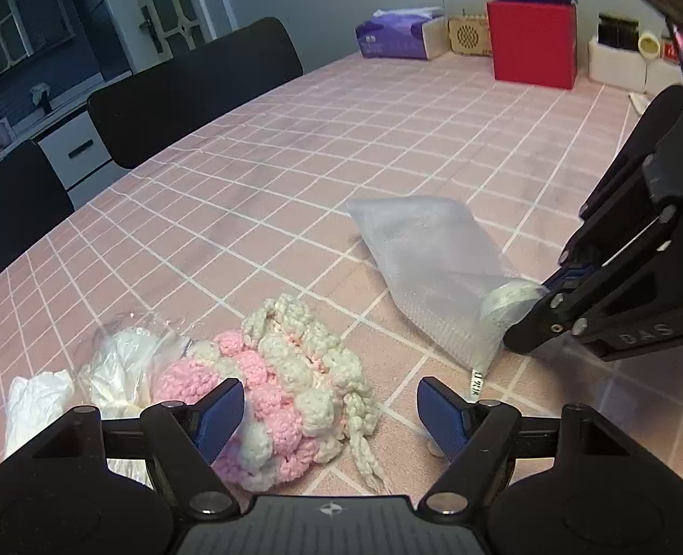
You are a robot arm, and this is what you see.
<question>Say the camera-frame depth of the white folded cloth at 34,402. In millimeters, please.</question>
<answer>151 millimeters</answer>
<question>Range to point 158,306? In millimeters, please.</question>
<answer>277 millimeters</answer>
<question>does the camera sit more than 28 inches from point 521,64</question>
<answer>no</answer>
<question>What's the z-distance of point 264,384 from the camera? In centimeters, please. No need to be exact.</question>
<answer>17 centimeters</answer>
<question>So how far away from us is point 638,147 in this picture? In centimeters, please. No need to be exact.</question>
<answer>14 centimeters</answer>
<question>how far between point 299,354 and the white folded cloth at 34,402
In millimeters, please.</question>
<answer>139 millimeters</answer>
